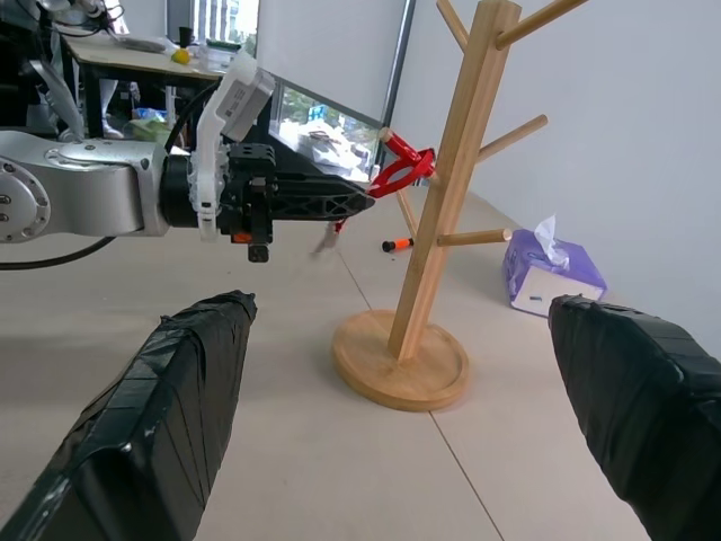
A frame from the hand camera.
* **camera range to the spot at x=194, y=326:** 7.6cm
* **extra depth of the spot at x=282, y=283 over the spot at x=168, y=168:** 19.7cm
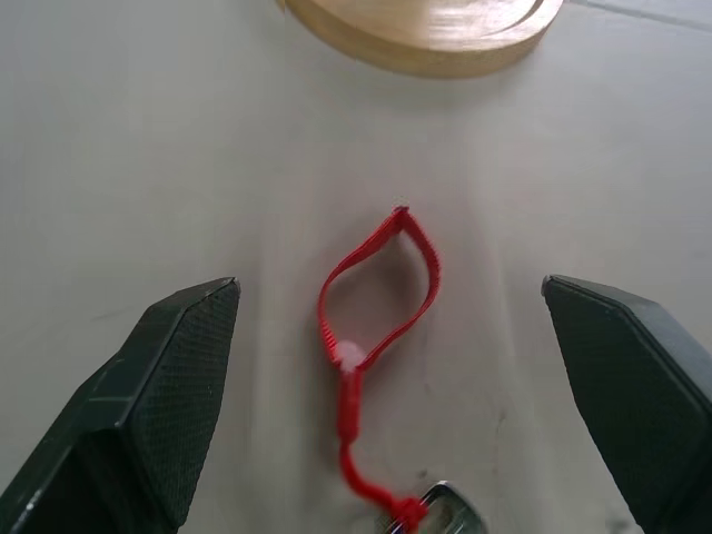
* **camera range to the spot at x=358, y=22:** 16.1cm
* **extra depth of the spot at x=206, y=280 over the spot at x=204, y=393:** 3.7cm
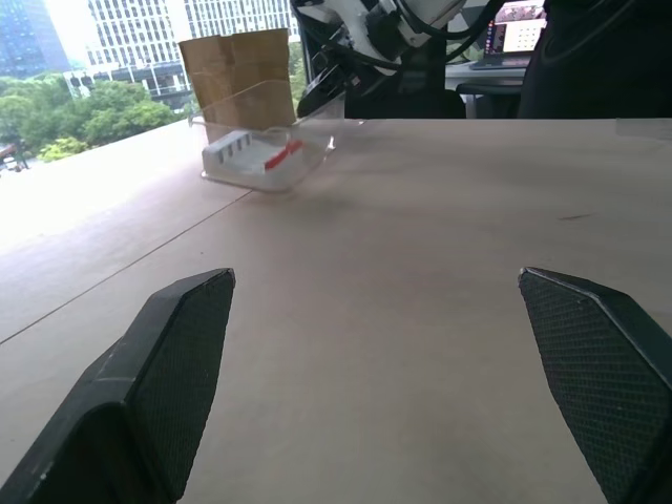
* **camera range to the spot at x=177, y=370:** 6.9cm
* **extra depth of the spot at x=75, y=308 over the spot at x=579, y=349:** 19.2cm
